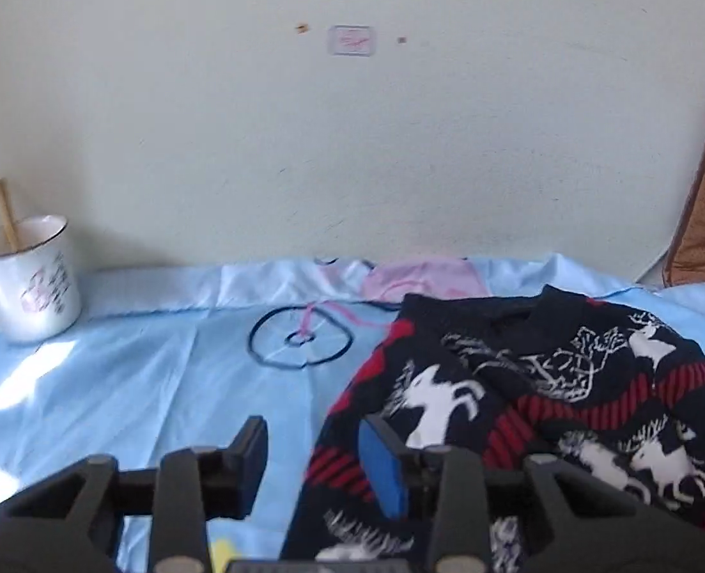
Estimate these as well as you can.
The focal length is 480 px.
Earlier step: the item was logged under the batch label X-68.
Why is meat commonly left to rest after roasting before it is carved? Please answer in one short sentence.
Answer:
Resting helps the meat retain more of its juices when it is carved.
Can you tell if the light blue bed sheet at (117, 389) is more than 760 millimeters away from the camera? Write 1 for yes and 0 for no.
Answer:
0
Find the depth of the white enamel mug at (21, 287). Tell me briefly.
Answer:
Somewhere near 338 millimeters.
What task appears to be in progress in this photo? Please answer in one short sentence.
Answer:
The gripper appears to be handling or folding a piece of clothing.
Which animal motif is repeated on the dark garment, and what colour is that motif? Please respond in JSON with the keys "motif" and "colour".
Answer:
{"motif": "reindeer", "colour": "white"}
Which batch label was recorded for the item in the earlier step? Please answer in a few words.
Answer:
Batch label X-68.
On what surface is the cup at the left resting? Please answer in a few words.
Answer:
A light blue printed cloth.
